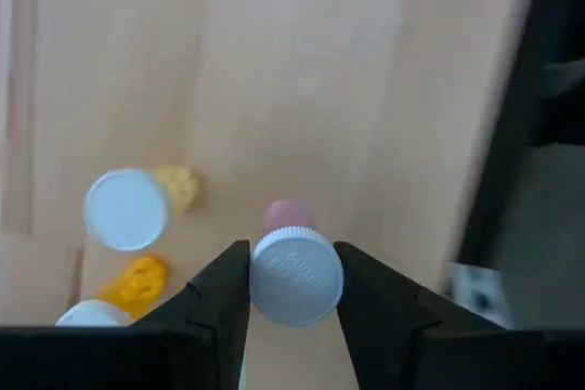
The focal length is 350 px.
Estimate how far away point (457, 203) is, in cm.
17.2
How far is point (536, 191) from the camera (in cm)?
17.1
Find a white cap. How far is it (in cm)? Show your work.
Pixel: (296, 274)
Endpoints: (296, 226), (296, 326)
Apparent size = 326 − 226 = 100 px
True size ≈ 2.6 cm
Depth = focal length × true size / apparent size = 350 × 2.6 / 100 = 9.1 cm
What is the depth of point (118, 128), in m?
0.168
